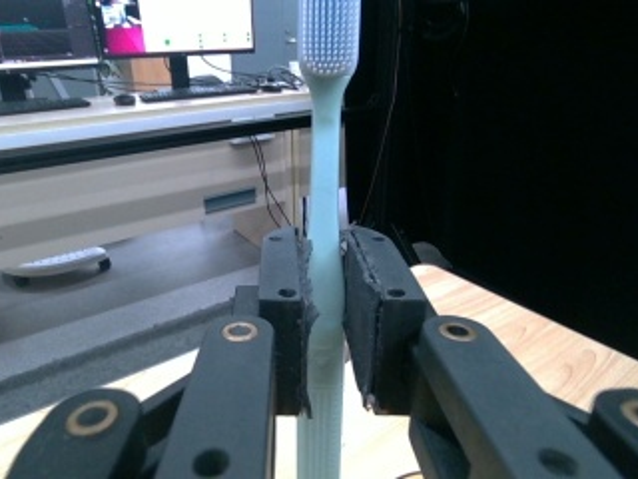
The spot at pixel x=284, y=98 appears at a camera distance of 4.7 feet.
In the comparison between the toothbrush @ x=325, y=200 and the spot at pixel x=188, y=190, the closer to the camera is the toothbrush @ x=325, y=200.
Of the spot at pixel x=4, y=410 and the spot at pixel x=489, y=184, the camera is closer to the spot at pixel x=4, y=410.
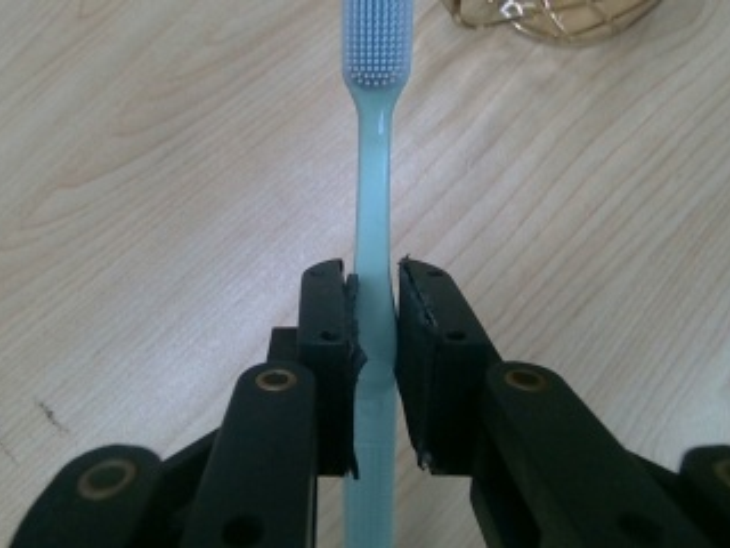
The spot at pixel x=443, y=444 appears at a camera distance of 0.3 feet.
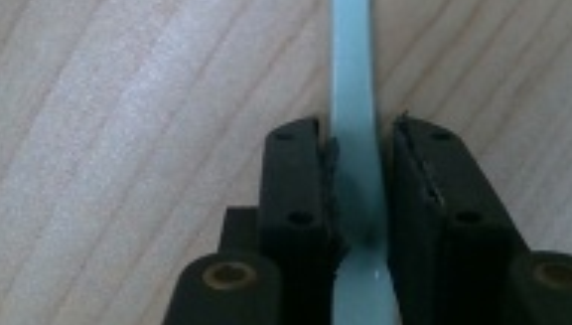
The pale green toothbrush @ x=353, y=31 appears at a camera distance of 0.3 feet.
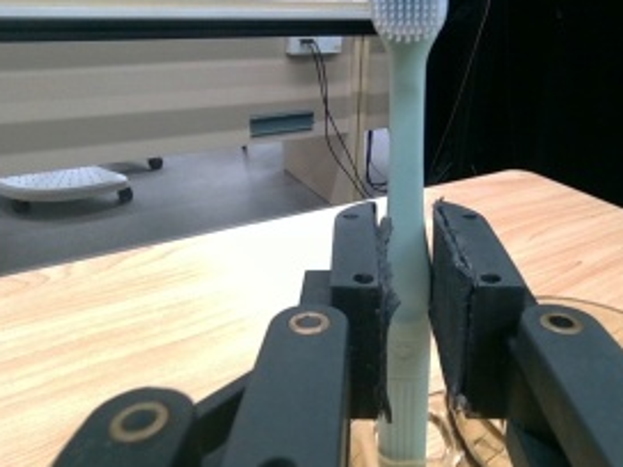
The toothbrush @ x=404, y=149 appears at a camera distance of 0.3 feet.
